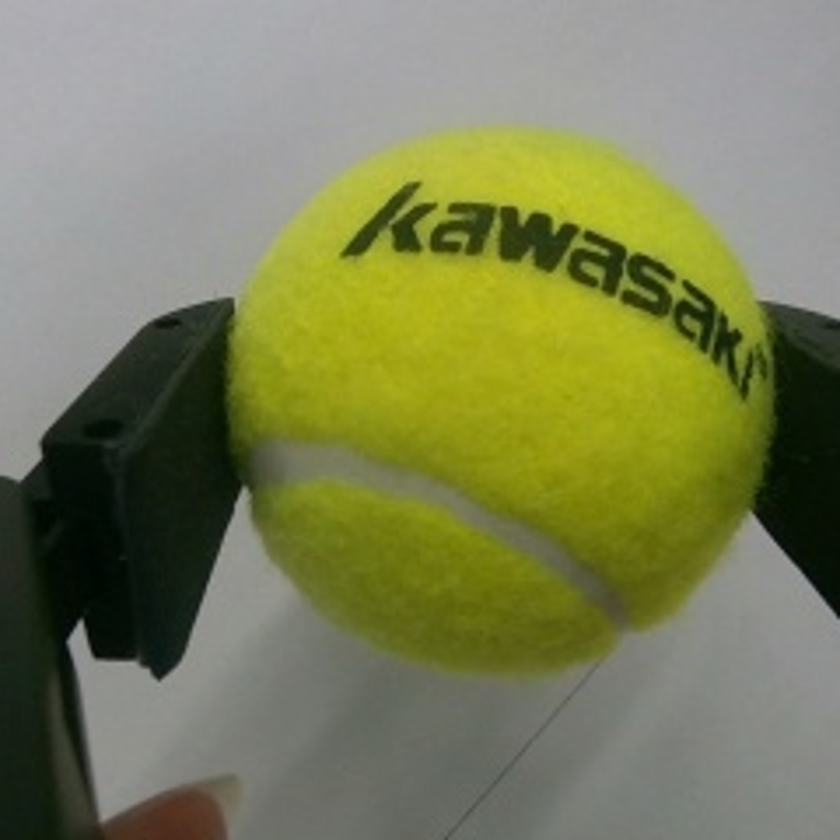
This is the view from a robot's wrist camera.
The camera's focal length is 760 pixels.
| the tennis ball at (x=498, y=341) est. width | 6.5 cm |
